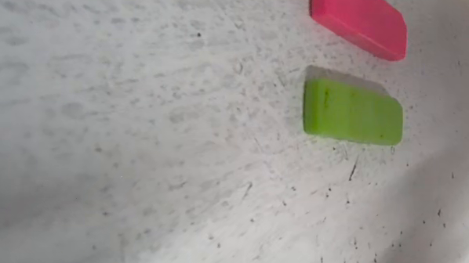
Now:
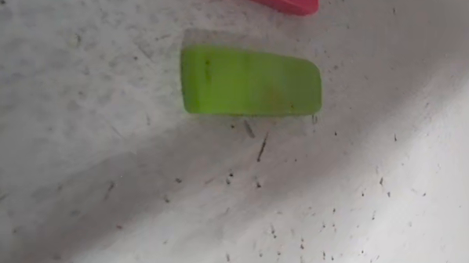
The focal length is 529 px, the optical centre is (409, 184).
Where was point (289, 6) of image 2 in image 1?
[384, 52]
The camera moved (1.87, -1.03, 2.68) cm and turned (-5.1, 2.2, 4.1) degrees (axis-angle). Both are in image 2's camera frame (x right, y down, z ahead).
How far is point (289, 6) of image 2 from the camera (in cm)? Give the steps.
Match in image 1: (384, 52)
Lens distortion: small, but non-square pixels can throw off triangulation
Estimated depth: about 18.1 cm
